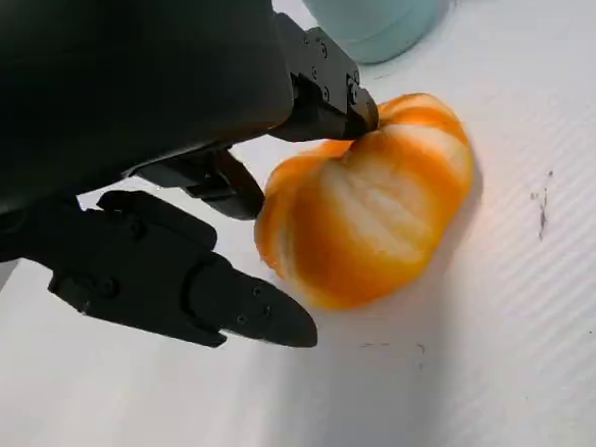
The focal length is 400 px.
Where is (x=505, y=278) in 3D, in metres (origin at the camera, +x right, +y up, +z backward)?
(0.078, -0.021, -0.151)

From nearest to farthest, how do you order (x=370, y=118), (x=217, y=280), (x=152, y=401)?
(x=217, y=280), (x=370, y=118), (x=152, y=401)

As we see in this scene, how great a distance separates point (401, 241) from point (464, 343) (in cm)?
4.4

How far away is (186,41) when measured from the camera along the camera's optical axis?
65mm

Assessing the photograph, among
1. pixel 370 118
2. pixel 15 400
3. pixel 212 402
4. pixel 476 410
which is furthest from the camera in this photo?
pixel 15 400

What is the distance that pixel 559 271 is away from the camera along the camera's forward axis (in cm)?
14.2

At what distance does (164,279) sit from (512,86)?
190 millimetres

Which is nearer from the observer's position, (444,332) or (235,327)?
(235,327)

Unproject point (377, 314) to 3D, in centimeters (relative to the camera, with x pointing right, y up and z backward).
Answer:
(3.4, -3.9, -17.4)

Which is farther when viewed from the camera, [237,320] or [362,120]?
[362,120]

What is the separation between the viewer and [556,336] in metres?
0.132

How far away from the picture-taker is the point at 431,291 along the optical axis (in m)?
0.165

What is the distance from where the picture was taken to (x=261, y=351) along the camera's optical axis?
7.82 inches

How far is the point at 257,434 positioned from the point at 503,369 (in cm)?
10.5

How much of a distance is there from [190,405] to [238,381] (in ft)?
0.106

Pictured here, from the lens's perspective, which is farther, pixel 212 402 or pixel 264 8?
pixel 212 402

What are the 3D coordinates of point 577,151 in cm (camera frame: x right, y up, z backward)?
(11.3, 2.9, -16.1)

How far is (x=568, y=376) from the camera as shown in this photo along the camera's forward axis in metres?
0.124

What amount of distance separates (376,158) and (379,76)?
0.133 m

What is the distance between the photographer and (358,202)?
152mm

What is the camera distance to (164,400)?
8.63 inches

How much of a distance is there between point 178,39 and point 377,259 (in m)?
0.108

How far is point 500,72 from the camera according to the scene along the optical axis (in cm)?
20.7
